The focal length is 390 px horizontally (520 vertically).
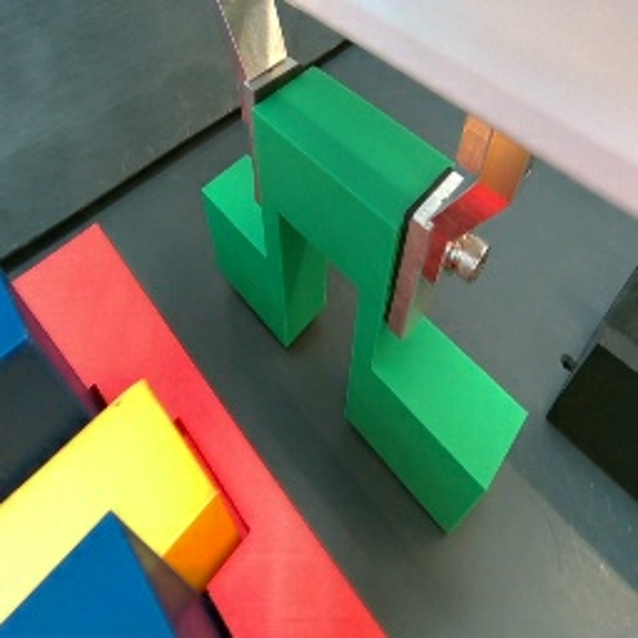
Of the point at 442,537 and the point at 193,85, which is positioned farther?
the point at 193,85

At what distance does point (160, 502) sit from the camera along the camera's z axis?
96 millimetres

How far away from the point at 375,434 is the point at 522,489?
6.9 centimetres

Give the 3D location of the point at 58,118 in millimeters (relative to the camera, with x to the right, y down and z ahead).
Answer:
(-166, -100, 253)

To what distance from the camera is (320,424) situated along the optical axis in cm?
19.3

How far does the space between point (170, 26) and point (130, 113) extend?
59 millimetres

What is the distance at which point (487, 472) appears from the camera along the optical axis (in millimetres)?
141

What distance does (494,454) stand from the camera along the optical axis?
144 millimetres

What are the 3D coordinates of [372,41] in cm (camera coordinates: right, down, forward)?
(1.2, -4.2, 7.6)

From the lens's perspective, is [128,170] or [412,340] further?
[128,170]

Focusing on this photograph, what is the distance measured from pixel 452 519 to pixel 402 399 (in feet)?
0.153

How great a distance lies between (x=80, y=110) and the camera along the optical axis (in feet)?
0.851

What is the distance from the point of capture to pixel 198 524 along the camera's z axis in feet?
0.318

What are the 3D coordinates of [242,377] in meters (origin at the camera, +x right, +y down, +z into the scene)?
(-0.036, 0.022, 0.207)

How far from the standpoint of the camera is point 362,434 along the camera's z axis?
0.600 feet

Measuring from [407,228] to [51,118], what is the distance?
25.1 cm

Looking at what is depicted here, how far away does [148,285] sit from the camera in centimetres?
24.0

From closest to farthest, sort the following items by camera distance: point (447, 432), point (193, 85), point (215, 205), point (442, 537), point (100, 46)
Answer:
point (447, 432), point (442, 537), point (215, 205), point (100, 46), point (193, 85)

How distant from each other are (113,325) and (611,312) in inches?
9.67

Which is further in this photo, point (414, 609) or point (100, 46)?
point (100, 46)

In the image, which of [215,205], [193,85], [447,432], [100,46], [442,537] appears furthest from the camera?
[193,85]

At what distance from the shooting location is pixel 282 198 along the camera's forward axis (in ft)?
0.482
